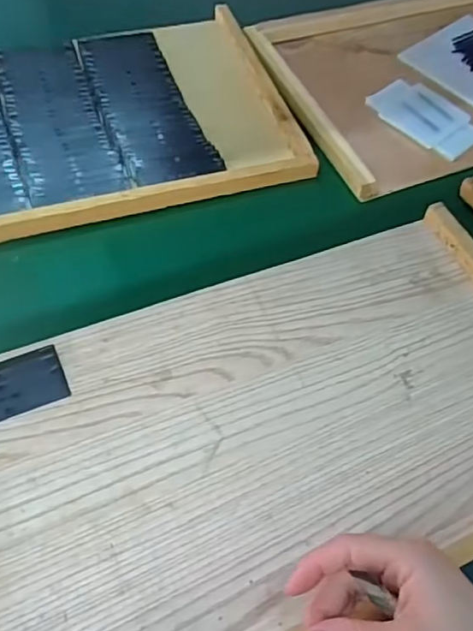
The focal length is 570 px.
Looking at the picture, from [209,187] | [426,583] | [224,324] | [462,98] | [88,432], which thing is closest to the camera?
[426,583]

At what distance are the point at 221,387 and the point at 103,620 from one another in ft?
0.619

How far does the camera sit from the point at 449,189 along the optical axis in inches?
23.41

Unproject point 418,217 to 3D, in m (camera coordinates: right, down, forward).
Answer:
(0.185, -0.096, 0.576)

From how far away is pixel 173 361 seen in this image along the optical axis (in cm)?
47.4

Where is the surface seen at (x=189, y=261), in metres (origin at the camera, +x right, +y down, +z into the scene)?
(-0.044, -0.050, 0.573)

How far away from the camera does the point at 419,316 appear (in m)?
0.505

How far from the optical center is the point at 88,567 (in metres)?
0.380

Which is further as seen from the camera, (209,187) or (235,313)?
(209,187)

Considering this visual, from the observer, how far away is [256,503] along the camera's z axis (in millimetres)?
407

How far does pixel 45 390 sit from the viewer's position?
45.4cm

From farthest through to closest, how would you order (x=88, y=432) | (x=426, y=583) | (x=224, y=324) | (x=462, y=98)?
(x=462, y=98) > (x=224, y=324) > (x=88, y=432) > (x=426, y=583)

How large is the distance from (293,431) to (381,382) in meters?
0.088

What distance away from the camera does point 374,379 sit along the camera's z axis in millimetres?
466

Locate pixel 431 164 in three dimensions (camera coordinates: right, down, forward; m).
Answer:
(0.214, -0.162, 0.629)

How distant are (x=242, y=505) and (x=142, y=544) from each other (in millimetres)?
75

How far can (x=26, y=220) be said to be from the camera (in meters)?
0.563

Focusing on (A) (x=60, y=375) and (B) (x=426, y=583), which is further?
(A) (x=60, y=375)

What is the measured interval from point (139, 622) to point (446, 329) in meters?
0.343

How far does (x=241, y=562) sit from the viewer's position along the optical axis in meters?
0.382

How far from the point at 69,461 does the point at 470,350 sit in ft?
1.126

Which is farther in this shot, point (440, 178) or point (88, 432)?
point (440, 178)

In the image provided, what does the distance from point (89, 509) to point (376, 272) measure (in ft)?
1.068
